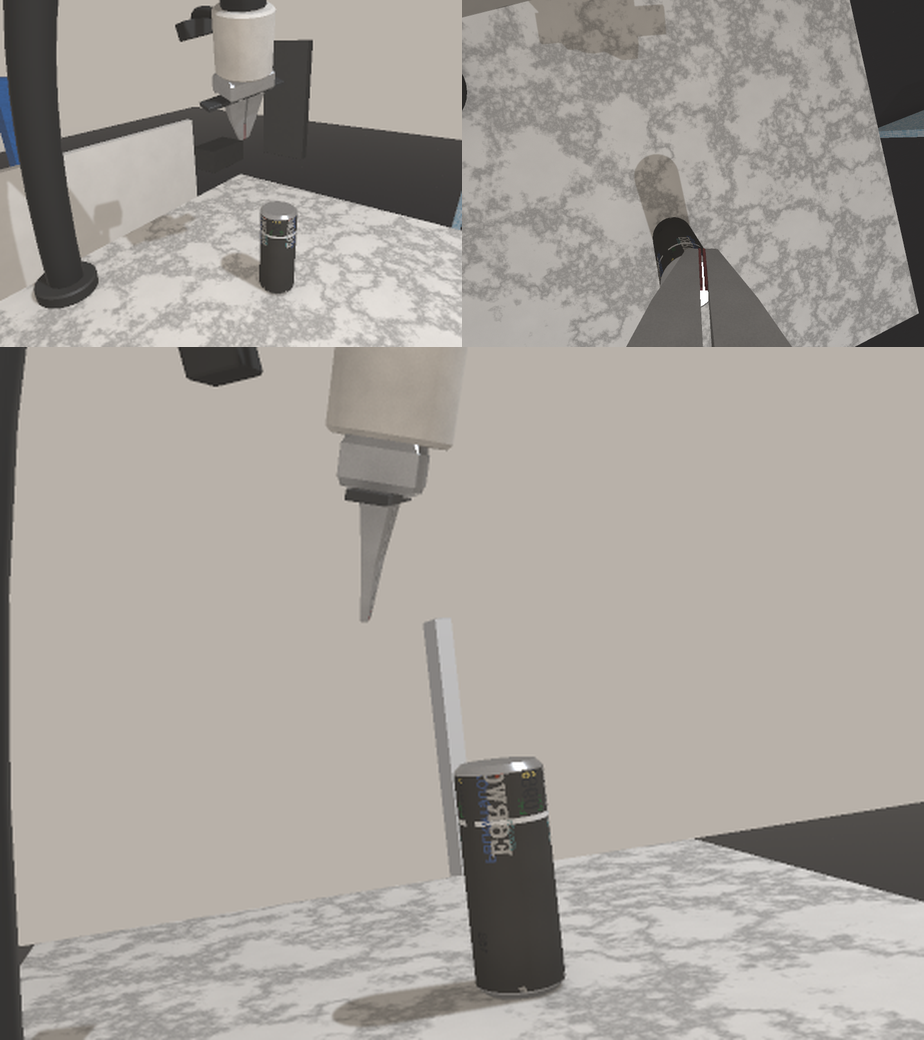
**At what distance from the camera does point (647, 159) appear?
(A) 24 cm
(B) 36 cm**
B

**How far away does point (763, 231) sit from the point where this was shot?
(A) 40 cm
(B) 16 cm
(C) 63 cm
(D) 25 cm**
A

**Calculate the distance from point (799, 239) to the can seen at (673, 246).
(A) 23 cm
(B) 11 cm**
A

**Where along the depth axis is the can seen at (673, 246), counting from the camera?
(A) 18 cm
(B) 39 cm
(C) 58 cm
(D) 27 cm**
D

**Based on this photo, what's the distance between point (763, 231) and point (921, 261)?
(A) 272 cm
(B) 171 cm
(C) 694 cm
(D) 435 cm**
B

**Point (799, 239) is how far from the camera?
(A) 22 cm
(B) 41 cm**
B

